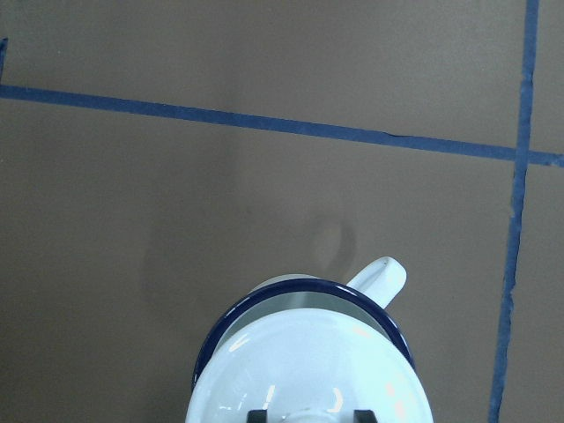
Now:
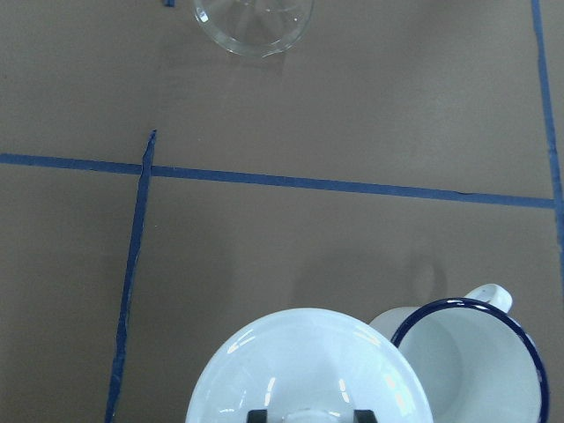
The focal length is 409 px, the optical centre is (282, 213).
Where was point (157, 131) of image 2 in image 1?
[8, 40]
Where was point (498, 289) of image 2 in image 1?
[389, 266]
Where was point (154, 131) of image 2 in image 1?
[5, 40]
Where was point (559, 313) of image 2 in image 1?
[497, 293]
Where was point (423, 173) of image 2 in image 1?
[345, 106]
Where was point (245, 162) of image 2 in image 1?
[115, 84]
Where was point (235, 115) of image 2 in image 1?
[106, 21]
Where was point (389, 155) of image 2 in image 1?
[303, 81]
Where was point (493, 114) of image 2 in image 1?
[452, 28]
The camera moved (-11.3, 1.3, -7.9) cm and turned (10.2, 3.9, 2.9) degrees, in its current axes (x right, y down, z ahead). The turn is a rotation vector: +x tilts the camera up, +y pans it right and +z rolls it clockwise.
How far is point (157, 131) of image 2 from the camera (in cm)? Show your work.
Match in image 1: (8, 40)
Lens distortion: small
Corrected for the turn = (8, 40) rotated by (-10.2, -3.9, -2.9) degrees = (-24, 129)
Shift in x = -24 - 157 = -181 px
Pixels from centre = -24 - 282 = -306 px
Depth = (focal length * move right - pixels from centre * move ahead) / shift = (409 * (-11.3) - (-306) * (-7.9)) / (-181) = (-4621.7 - 2417.4) / (-181) = -7039.1 / (-181) = 38.9 cm
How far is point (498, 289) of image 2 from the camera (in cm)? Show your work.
Match in image 1: (389, 266)
Lens distortion: small
Corrected for the turn = (389, 266) rotated by (-10.2, -3.9, -2.9) degrees = (368, 336)
Shift in x = 368 - 498 = -130 px
Pixels from centre = 368 - 282 = 86 px
Depth = (focal length * move right - pixels from centre * move ahead) / shift = (409 * (-11.3) - 86 * (-7.9)) / (-130) = (-4621.7 - (-679.4)) / (-130) = -3942.3 / (-130) = 30.3 cm
